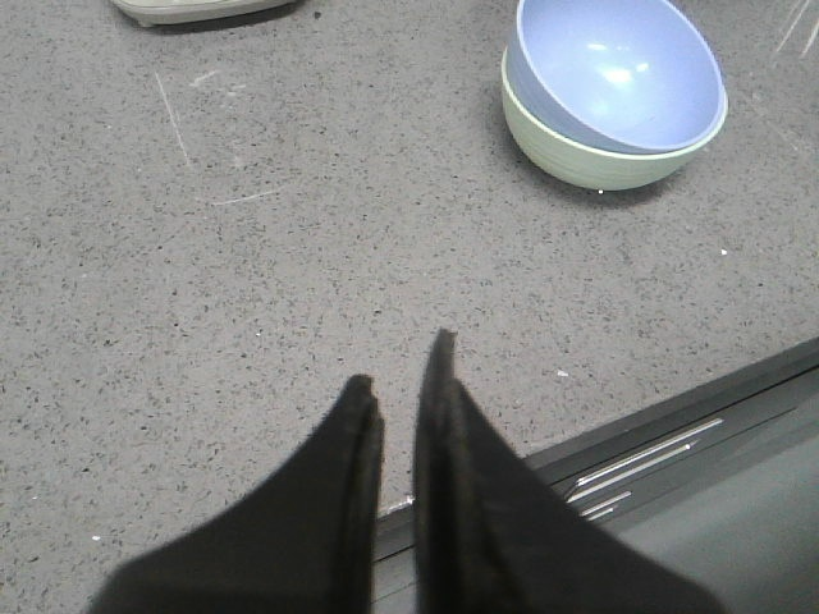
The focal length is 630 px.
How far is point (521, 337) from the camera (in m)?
0.331
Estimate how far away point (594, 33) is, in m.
0.419
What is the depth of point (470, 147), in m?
0.407
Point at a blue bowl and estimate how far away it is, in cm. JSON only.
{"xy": [618, 76], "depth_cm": 42.8}
